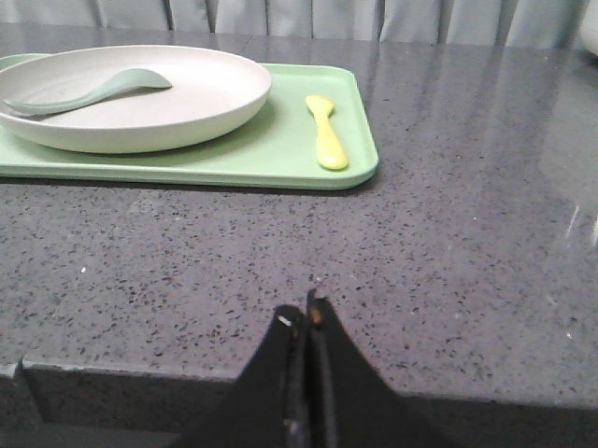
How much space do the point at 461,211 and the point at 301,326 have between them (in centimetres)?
21.5

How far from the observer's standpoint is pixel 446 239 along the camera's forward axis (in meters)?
0.26

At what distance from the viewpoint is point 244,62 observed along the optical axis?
1.473 feet

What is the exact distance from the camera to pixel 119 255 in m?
0.24

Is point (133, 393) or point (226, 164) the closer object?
point (133, 393)

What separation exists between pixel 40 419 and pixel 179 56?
1.253 ft

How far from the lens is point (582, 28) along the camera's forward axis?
2.080 feet

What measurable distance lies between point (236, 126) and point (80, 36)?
452mm

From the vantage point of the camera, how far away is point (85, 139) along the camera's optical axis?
29.7 cm

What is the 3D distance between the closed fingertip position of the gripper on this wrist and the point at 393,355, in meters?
0.09

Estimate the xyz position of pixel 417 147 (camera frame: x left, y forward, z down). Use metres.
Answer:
(-0.097, 0.370, -0.052)

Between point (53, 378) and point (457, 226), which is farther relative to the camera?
point (457, 226)

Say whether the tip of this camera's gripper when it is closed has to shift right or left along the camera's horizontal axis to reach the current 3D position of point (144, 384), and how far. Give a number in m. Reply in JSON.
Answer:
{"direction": "left", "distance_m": 0.062}

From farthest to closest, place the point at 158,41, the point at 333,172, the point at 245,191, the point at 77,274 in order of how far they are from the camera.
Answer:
1. the point at 158,41
2. the point at 333,172
3. the point at 245,191
4. the point at 77,274

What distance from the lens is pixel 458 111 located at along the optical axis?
445mm

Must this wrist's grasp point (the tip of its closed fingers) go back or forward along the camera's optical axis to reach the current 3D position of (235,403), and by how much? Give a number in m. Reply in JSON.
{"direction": "back", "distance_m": 0.044}

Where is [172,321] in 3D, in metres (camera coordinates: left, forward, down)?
(0.054, 0.201, 0.047)

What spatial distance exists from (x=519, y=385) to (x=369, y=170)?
0.519ft

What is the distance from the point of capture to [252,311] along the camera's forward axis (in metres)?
0.21

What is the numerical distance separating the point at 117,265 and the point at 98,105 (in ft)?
0.72

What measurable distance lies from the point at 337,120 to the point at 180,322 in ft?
0.84

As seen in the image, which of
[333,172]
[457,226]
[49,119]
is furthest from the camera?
[49,119]

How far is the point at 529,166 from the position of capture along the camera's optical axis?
345mm

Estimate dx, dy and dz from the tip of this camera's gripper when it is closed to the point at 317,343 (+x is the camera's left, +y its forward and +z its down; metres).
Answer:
(-0.001, -0.025, -0.006)

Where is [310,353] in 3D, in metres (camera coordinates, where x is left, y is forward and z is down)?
(-0.003, 0.093, 0.028)

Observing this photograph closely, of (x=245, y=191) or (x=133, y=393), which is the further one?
(x=245, y=191)

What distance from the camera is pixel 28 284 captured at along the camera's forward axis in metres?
0.22
